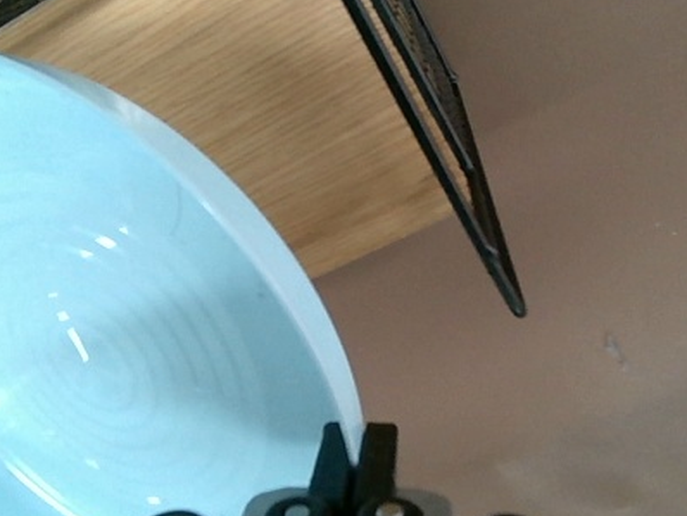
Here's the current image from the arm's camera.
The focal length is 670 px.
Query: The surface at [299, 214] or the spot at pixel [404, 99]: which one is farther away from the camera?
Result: the surface at [299, 214]
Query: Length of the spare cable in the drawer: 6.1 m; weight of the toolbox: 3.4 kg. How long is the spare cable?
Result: 6.1 m
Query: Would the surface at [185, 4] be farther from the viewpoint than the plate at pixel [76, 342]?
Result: yep
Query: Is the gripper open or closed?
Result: The gripper is nearly closed, with its fingers close together.
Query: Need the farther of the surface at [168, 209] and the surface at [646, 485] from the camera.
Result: the surface at [646, 485]
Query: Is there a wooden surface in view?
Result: Yes, a light wooden surface is in view.
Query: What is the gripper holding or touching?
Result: The rim of the light blue dish
